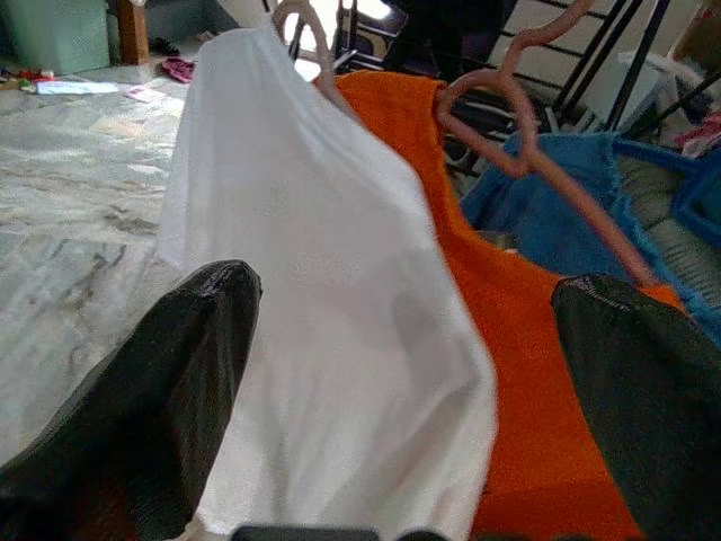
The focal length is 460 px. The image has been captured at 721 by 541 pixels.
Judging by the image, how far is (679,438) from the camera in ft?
0.210

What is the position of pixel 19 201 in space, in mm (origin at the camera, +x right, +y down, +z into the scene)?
(-918, -178, 1240)

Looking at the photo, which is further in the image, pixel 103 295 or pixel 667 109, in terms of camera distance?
pixel 667 109

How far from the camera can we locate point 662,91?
1.319 metres

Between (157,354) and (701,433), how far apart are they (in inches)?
2.98

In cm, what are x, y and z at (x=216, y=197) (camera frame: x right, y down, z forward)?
(-10.6, -5.1, 34.2)

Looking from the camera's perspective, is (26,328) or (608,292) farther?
(26,328)

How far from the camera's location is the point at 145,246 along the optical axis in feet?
3.973

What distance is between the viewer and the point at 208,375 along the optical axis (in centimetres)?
7.4

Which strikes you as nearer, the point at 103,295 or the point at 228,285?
the point at 228,285

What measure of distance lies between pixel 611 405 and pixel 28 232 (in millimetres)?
1397

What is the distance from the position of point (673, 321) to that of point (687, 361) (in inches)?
0.42

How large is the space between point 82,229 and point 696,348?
1.386 m

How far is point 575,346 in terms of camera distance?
9.4 centimetres

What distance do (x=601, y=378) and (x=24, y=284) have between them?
124.6cm

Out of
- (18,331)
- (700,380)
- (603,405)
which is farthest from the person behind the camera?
(18,331)

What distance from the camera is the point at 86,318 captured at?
1.006m

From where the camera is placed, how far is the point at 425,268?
165mm

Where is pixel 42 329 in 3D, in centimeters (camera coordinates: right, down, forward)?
(-66.6, 13.2, 96.3)

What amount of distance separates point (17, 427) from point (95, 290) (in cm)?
34.0

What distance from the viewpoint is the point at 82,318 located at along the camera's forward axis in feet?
3.295

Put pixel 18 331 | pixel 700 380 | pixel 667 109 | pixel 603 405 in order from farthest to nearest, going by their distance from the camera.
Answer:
pixel 667 109, pixel 18 331, pixel 603 405, pixel 700 380

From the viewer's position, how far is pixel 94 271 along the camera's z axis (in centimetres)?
110.9
